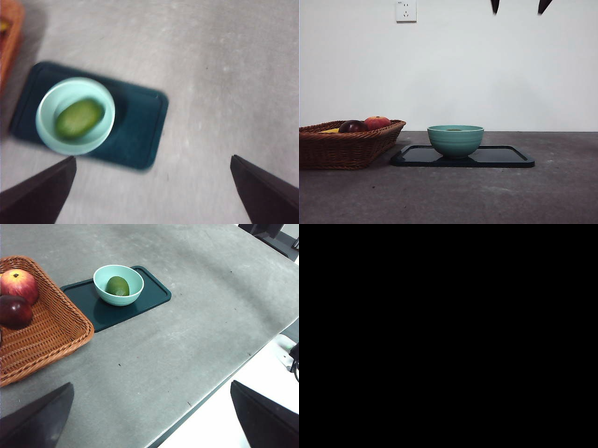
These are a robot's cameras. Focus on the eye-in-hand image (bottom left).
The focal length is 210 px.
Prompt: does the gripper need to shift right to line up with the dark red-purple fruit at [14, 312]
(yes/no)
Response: No

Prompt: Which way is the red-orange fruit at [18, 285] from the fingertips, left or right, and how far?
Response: 26.3 cm to the left

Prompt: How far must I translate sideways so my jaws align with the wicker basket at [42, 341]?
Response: 21.8 cm to the left

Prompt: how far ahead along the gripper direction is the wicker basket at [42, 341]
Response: 28.5 cm

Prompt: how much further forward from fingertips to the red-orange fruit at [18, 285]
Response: 32.0 cm

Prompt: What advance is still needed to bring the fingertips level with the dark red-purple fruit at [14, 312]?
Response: 27.5 cm

